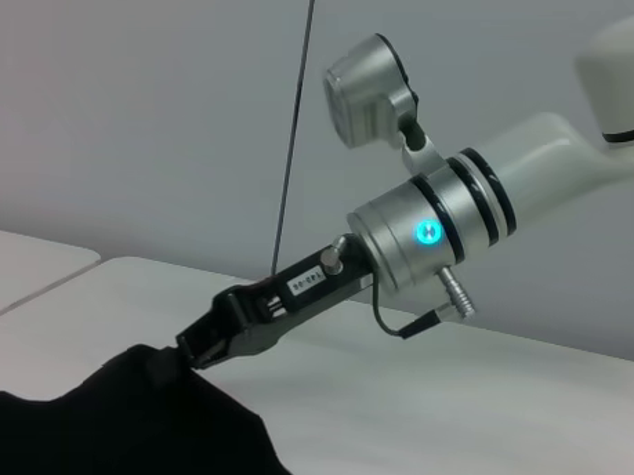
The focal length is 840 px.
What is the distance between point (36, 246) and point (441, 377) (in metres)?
0.422

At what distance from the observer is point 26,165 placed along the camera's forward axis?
864 millimetres

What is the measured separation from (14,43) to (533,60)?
503 millimetres

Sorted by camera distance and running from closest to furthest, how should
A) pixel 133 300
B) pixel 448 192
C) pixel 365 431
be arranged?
pixel 448 192 → pixel 365 431 → pixel 133 300

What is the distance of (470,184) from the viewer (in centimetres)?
46.2

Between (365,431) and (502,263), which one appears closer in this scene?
(365,431)

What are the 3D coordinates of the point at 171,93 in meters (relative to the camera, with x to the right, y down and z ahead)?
(-0.143, -0.143, 0.823)

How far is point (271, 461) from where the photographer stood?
0.468 m

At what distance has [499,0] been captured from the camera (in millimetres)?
759

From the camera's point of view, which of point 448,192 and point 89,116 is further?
point 89,116

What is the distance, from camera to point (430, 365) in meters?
0.681

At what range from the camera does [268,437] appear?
1.621 feet

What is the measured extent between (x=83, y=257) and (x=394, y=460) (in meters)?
0.424

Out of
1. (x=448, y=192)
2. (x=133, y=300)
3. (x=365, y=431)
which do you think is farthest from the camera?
(x=133, y=300)

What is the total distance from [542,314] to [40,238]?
51.4 centimetres

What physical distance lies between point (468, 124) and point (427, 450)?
1.158ft

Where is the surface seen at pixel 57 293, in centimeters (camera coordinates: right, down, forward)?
(-22.1, 4.8, 71.6)

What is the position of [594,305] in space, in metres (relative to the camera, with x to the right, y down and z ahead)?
(0.260, 0.064, 0.804)

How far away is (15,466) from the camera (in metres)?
0.430

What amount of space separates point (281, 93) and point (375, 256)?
0.387 meters

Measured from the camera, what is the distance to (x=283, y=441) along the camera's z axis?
52.1 centimetres

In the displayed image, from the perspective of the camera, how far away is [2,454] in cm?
43.6
